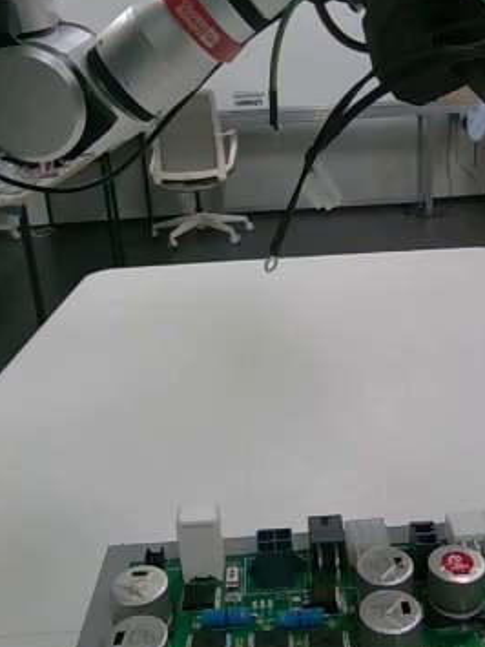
the point at (254, 203) depth (from camera) - 5.2 meters
the point at (469, 166) camera range - 5.1 meters
the point at (469, 166) → the point at (225, 642) length - 5.3 meters
lens-to-point at (256, 640) distance - 0.2 meters
distance camera to the point at (225, 642) - 0.2 meters
